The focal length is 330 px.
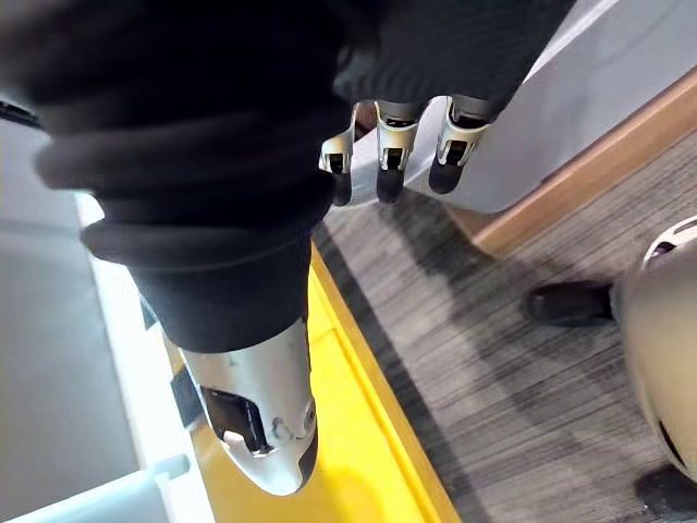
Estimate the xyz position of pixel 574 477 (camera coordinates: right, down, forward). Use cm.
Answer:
(35.4, 31.0, 49.5)

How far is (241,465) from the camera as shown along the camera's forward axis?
76mm

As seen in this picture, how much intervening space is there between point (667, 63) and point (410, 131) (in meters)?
0.319

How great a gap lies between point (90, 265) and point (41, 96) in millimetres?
1243

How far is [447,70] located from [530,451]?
63.5cm

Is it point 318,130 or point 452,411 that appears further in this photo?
point 452,411

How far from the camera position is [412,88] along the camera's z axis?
67 mm

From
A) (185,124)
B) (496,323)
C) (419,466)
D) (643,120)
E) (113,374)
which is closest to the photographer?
(185,124)

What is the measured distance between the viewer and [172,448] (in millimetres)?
868

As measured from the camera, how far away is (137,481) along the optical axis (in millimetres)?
775

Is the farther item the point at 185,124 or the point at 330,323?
the point at 330,323

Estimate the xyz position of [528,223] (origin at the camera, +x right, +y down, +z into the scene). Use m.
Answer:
(0.268, -0.069, 0.471)

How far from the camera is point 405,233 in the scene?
674 mm

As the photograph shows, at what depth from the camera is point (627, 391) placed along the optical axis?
0.471m

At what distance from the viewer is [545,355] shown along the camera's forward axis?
1.736 ft

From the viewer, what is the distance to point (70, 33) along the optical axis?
0.034 m

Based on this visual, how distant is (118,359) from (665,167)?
4.106 ft

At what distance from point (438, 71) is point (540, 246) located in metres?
0.574

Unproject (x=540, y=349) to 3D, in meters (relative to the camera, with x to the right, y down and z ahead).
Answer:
(0.323, 0.124, 0.534)

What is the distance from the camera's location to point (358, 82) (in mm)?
61

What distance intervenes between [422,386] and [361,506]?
24.9 cm

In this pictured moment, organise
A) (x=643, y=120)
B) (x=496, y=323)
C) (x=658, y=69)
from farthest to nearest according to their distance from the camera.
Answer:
(x=496, y=323), (x=643, y=120), (x=658, y=69)
